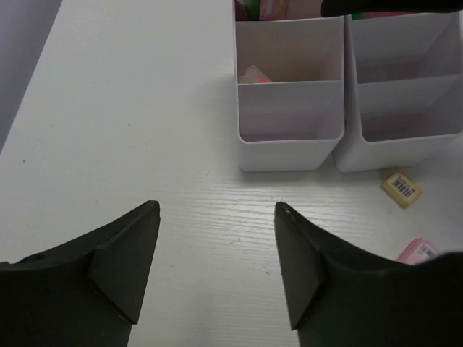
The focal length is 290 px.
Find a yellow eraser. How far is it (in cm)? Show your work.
Pixel: (399, 186)
Edge pixels: (389, 177), (414, 201)
Size in the image = sqrt((414 - 389)**2 + (201 - 177)**2) = 35 px
Physical size ~ 3.3 cm
Depth = focal length * physical size / size in the image = 290 * 3.3 / 35 = 27.3 cm
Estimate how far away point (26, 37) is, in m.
0.414
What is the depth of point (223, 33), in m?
0.396
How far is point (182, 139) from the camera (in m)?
0.338
